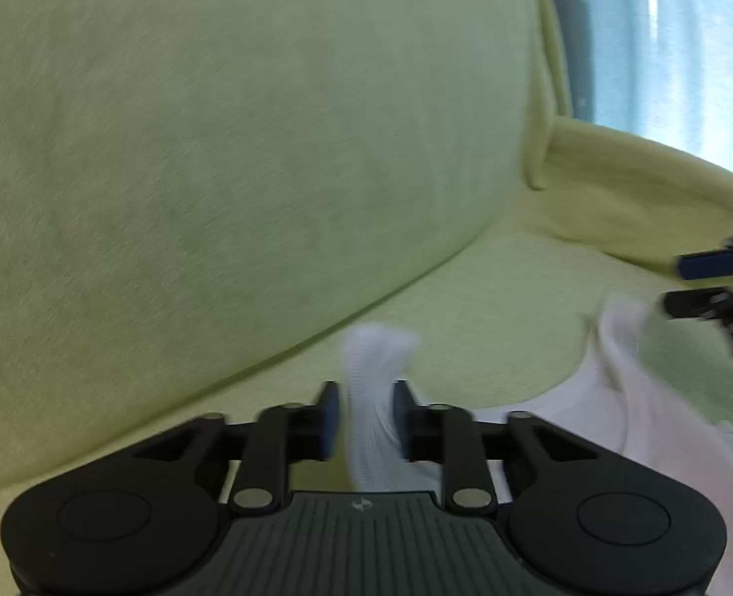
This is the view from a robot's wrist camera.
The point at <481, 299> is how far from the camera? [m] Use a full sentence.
The point at <481, 299> lies at roughly 0.322 meters from the camera.
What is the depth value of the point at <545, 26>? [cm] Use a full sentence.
In camera coordinates, the point at <545, 26> has a depth of 35.4 centimeters.
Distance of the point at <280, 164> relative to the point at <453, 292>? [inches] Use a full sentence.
As the crow flies, the point at <453, 292> to the point at <280, 164> is 8.3 inches.
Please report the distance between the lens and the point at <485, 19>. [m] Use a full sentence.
Seen from the camera, the point at <485, 19> lies at a depth of 0.236 meters.
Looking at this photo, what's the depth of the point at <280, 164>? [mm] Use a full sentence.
Relative to the camera, the point at <280, 164> sits at a depth of 169 millimeters.
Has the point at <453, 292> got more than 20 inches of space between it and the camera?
no
